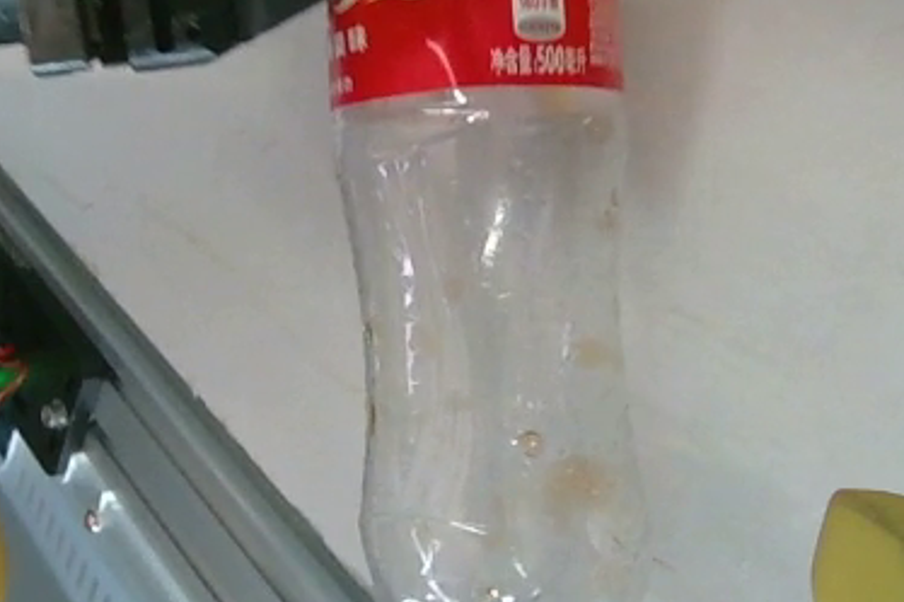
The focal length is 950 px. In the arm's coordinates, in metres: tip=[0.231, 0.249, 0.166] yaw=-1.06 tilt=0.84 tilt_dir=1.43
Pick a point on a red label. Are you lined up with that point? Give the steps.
Red label: pixel (506, 3)
Where the gripper would land if it went straight down: (866, 353)
Offset right in the image ≈ -0.046 m
Offset up in the image ≈ 0.072 m
Image right, in the arm's axes = (cos(yaw), sin(yaw)) = (cos(-1.06), sin(-1.06)) = (0.489, -0.872)
Image up, in the arm's axes = (-sin(yaw), cos(yaw)) = (0.872, 0.489)
Move = offset right × image right + offset up × image up = -0.046 × (0.489, -0.872) + 0.072 × (0.872, 0.489) = (0.040, 0.075) m
New position = tip + move = (0.231, 0.249) + (0.040, 0.075) = (0.271, 0.324) m
Length of the move = √(0.040² + 0.075²) = 0.085 m
Lined up (within 0.02 m)? 0.085 ≥ 0.02, so no
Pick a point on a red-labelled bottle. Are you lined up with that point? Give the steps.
Red-labelled bottle: pixel (479, 47)
Where the gripper would land if it went straight down: (866, 353)
Offset right in the image ≈ -0.049 m
Offset up in the image ≈ 0.063 m
Image right, in the arm's axes = (cos(yaw), sin(yaw)) = (cos(-1.06), sin(-1.06)) = (0.489, -0.872)
Image up, in the arm's axes = (-sin(yaw), cos(yaw)) = (0.872, 0.489)
Move = offset right × image right + offset up × image up = -0.049 × (0.489, -0.872) + 0.063 × (0.872, 0.489) = (0.031, 0.074) m
New position = tip + move = (0.231, 0.249) + (0.031, 0.074) = (0.262, 0.323) m
Length of the move = √(0.031² + 0.074²) = 0.080 m
Lined up (within 0.02 m)? 0.080 ≥ 0.02, so no
